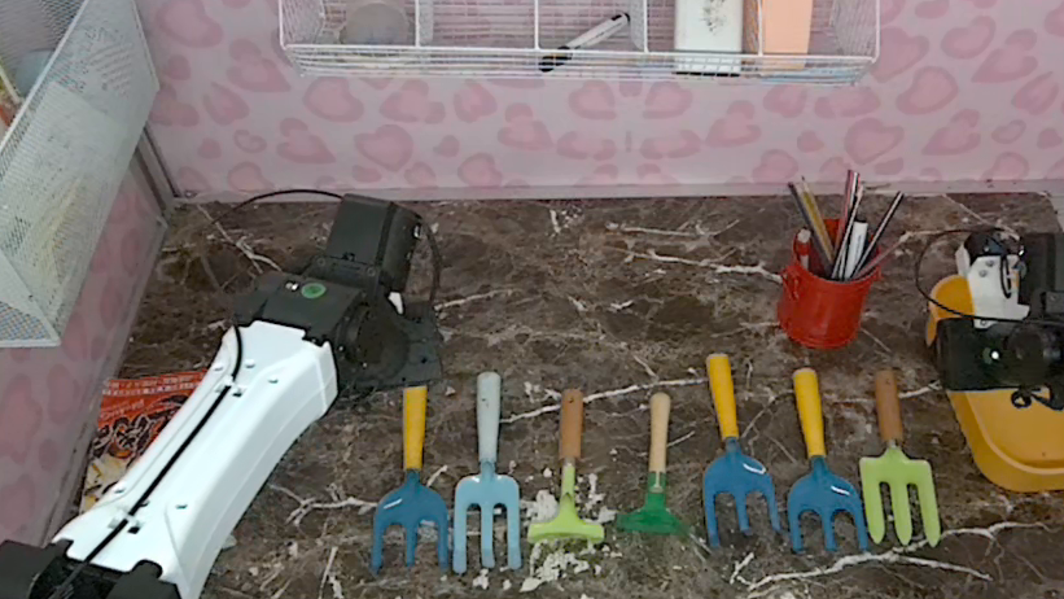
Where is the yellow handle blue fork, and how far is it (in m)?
(734, 472), 0.979 m
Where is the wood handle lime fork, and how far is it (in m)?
(894, 468), 0.985 m
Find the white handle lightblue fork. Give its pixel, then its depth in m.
(487, 490), 0.972 m
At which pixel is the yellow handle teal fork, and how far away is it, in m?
(407, 503), 0.964 m
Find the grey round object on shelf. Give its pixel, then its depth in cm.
(373, 22), 97.9 cm
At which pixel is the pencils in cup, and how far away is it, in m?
(861, 249), 1.035 m
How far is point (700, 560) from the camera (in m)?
0.926
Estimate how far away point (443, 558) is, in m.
0.925
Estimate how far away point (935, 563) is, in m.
0.925
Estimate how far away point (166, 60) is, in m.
1.123
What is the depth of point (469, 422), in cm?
101.8
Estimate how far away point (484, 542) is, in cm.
93.7
